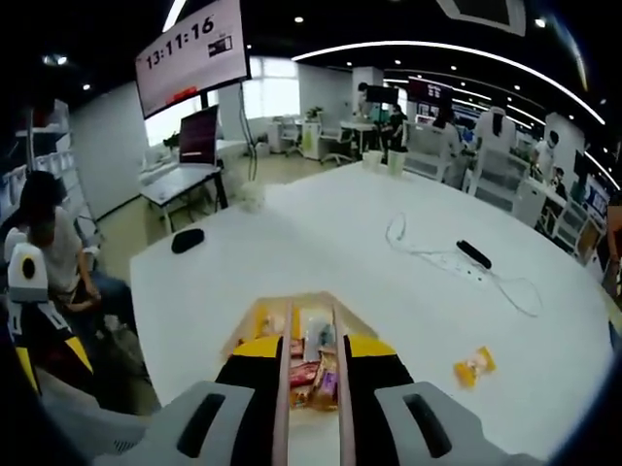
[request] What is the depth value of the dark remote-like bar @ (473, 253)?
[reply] About 39.9 cm
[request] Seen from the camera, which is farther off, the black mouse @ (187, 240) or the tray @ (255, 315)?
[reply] The black mouse
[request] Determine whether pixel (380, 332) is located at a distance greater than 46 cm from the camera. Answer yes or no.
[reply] No
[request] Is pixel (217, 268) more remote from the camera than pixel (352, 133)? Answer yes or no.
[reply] No
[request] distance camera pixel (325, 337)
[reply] About 26.7 cm
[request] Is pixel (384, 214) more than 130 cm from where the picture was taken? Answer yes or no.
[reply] No
